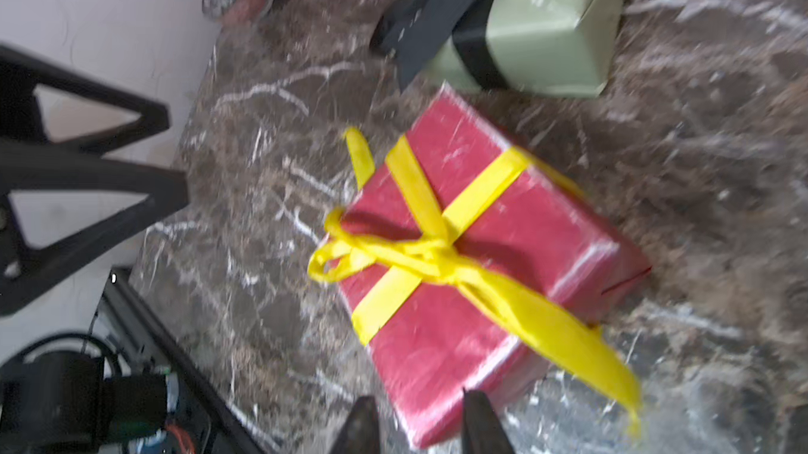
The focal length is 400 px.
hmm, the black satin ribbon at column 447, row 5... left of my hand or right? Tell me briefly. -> Looks like right.
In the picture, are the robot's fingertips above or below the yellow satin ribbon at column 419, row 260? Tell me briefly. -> The robot's fingertips appear below the yellow satin ribbon at column 419, row 260 in the picture.
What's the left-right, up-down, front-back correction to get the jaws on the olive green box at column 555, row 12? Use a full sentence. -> The olive green box at column 555, row 12 is 6.9 cm right, 6.9 cm up and 16.4 cm forward.
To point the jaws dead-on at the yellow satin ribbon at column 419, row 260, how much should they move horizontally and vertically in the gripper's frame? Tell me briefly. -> It's 0.1 cm left and 3.2 cm down.
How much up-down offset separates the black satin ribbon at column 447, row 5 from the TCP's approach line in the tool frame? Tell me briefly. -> Approximately 7.0 cm up.
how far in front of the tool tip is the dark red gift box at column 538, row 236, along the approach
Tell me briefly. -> 8.8 cm along the approach axis.
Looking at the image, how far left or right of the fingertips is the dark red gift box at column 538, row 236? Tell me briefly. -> 5.2 cm right, roughly.
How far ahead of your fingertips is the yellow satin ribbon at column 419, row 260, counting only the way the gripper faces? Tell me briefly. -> Something like 9.9 cm.
